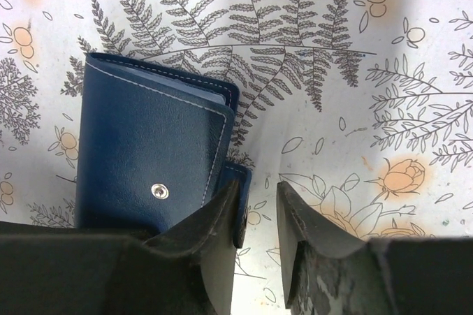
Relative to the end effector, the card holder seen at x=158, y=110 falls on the left.
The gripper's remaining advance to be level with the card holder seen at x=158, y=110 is 1.8 cm.
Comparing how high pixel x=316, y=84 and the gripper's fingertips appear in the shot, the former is higher.
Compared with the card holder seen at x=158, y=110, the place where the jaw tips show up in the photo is lower.
